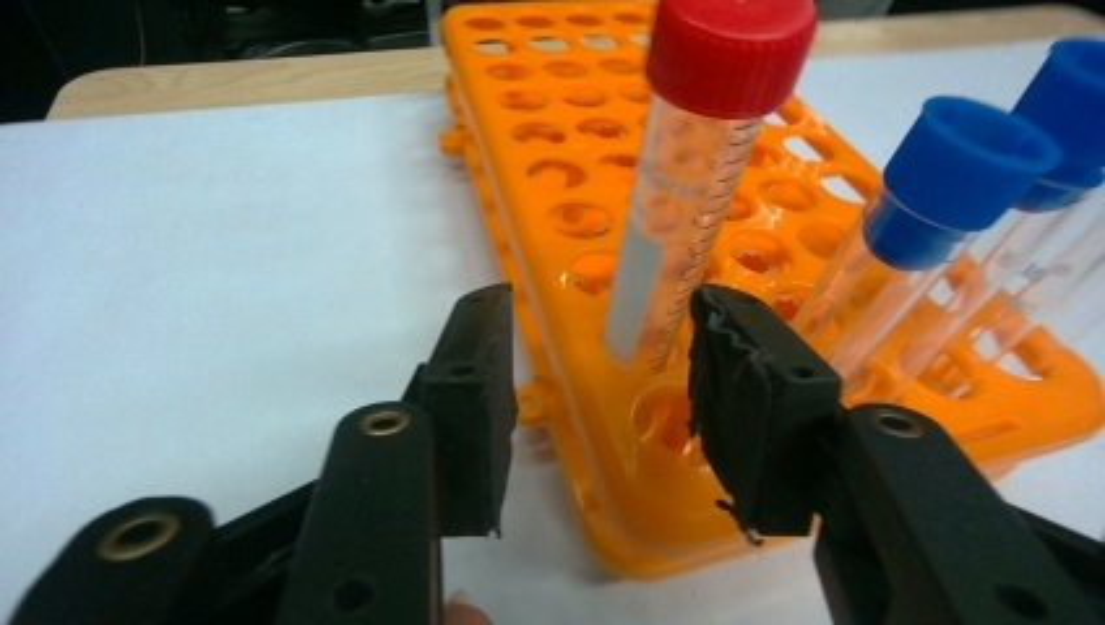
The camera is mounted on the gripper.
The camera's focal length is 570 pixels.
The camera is 0.148 metres above the tabletop.
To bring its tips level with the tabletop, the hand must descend 0.059 metres.
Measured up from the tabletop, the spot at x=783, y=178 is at 0.048 metres.
